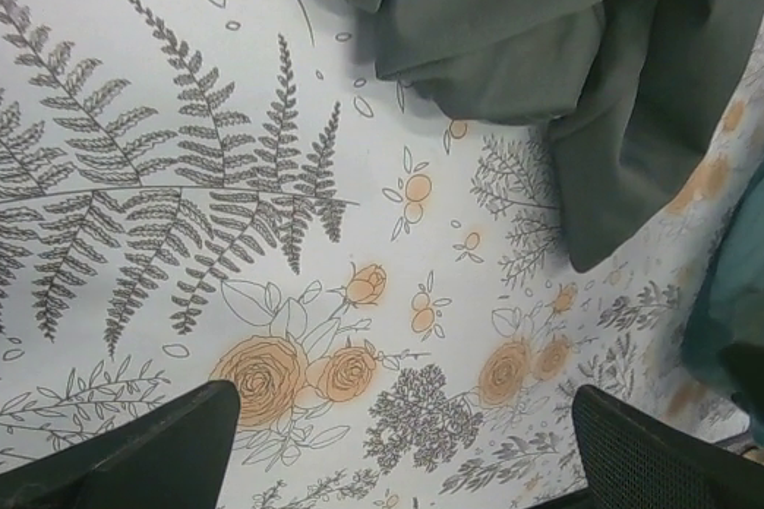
Q: With respect to the gripper, is the cloth at <627, 57> located on the left or on the right?
A: right
Q: Please estimate how far the cloth at <627, 57> lies ahead of the gripper tips along its pointing axis. Report lengths in centimeters.
A: 13.7
